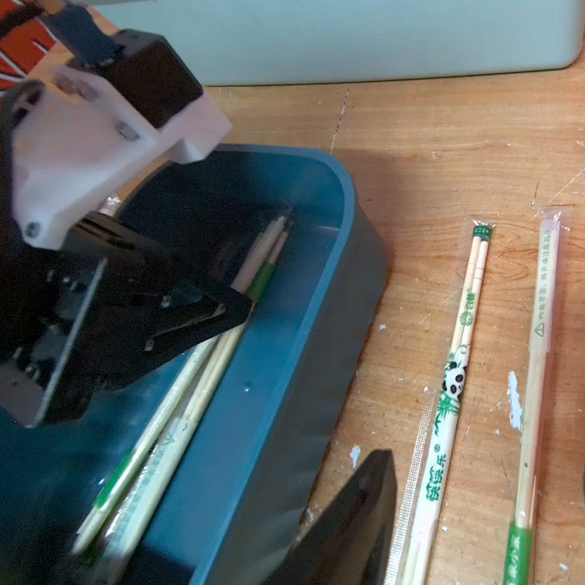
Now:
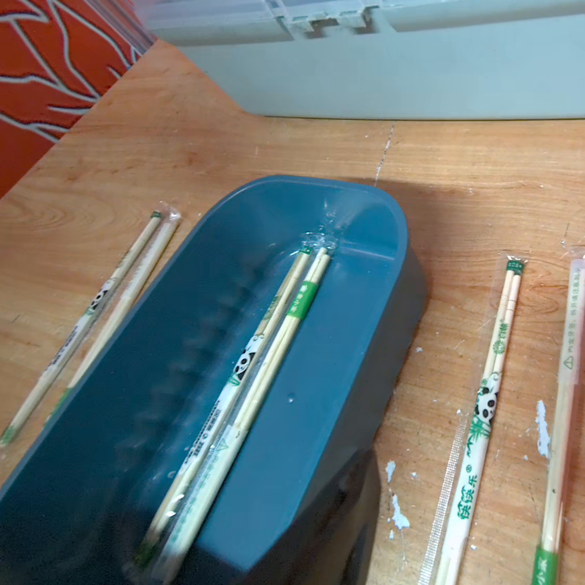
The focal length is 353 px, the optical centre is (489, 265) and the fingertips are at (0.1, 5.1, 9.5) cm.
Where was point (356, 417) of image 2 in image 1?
[309, 401]
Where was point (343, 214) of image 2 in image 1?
[293, 187]
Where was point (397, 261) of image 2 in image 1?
[344, 231]
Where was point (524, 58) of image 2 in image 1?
[481, 1]
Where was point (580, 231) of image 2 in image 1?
[550, 191]
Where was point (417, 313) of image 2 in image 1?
[378, 288]
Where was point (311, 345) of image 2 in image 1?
[267, 330]
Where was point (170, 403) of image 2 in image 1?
[114, 403]
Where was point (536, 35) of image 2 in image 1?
out of view
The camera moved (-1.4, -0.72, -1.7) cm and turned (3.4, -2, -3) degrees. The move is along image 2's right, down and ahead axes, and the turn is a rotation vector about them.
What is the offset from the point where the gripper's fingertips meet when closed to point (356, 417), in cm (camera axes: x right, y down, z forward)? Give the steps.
Match in image 1: (309, 401)
Lens distortion: small
Without the rotation = (309, 401) rotated by (-3.4, 2, 3) degrees = (313, 414)
Disparity in x = 313 − 356 = -43 px
Pixels from centre = 313 − 489 = -176 px
Depth = (focal length × move right − pixels from centre × move ahead) ÷ disparity = (353 × (-1.4) − (-176) × (-1.7)) ÷ (-43) = (-494.2 − 299.2) ÷ (-43) = -793.4 ÷ (-43) = 18.5 cm
Right of the camera ≈ -7.0 cm
Down from the camera ≈ 7.4 cm
From the fingertips = (right, down, depth) − fingertips = (-7.0, 7.4, 18.5) − (0.1, 5.1, 9.5) = (-7.1, 2.3, 9.0) cm
Between the fingers? no
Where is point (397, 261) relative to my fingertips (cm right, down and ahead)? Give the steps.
Match in image 1: (344, 231)
Lens distortion: small
Without the rotation = (344, 231) rotated by (-3.4, 2, 3) degrees = (360, 245)
Disparity in x = 360 − 397 = -37 px
Pixels from centre = 360 − 489 = -129 px
Depth = (focal length × move right − pixels from centre × move ahead) ÷ disparity = (353 × (-1.4) − (-129) × (-1.7)) ÷ (-37) = (-494.2 − 219.3) ÷ (-37) = -713.5 ÷ (-37) = 19.3 cm
Right of the camera = (x − centre x) × depth ÷ focal length = (397 − 489) × 19.3 ÷ 353 = -5.0 cm
Down from the camera = (y − centre y) × depth ÷ focal length = (261 − 265) × 19.3 ÷ 353 = -0.2 cm
From the fingertips = (right, down, depth) − fingertips = (-5.0, -0.2, 19.3) − (0.1, 5.1, 9.5) = (-5.1, -5.3, 9.8) cm
Between the fingers? no
